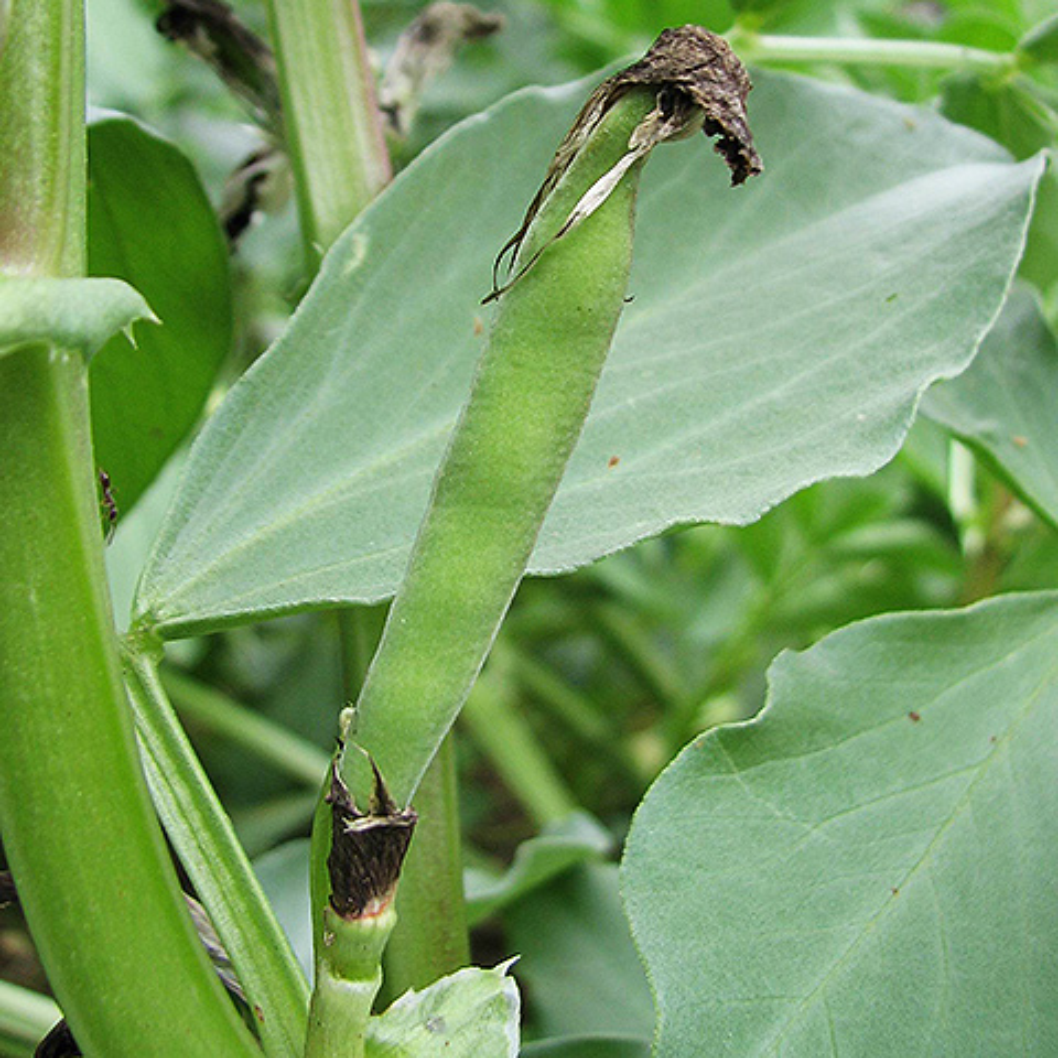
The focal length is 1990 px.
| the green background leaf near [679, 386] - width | 4.3 centimeters |
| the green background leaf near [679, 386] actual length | 9.1 centimeters |
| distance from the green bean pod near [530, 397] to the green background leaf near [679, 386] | 4.7 centimeters |
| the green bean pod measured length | 6.2 centimeters |
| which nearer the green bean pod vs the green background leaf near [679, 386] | the green bean pod |
